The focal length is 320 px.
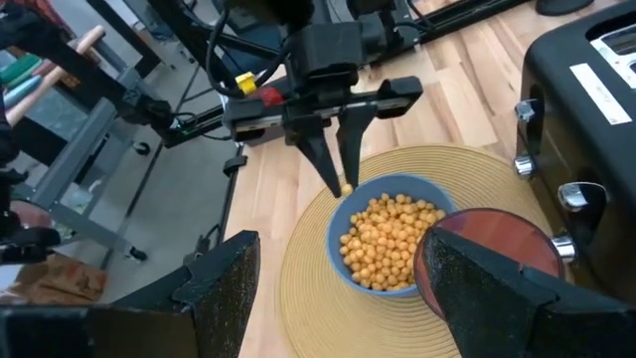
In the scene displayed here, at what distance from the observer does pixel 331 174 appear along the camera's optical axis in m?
0.298

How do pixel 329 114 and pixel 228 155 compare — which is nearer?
pixel 329 114

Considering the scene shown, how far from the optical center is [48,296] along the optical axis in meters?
1.732

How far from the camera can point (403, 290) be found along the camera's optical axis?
320mm

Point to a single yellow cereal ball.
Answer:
[346,189]

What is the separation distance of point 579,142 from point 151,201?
8.730 feet

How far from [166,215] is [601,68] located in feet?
7.878

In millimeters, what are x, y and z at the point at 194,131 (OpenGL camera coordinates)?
(-322, 132, -862)

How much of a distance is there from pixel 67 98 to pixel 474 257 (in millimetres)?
3347

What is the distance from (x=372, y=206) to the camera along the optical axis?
1.381 feet

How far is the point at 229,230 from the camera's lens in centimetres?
59.0

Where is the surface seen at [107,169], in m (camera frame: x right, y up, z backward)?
(-1.582, 0.088, -2.453)

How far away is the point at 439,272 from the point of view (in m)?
0.097

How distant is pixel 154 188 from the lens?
255.8 cm

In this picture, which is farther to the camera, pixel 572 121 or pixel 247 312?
pixel 572 121

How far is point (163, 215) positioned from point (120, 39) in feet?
8.661

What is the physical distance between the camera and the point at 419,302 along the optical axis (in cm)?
37.0

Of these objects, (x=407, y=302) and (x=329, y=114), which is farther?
(x=407, y=302)
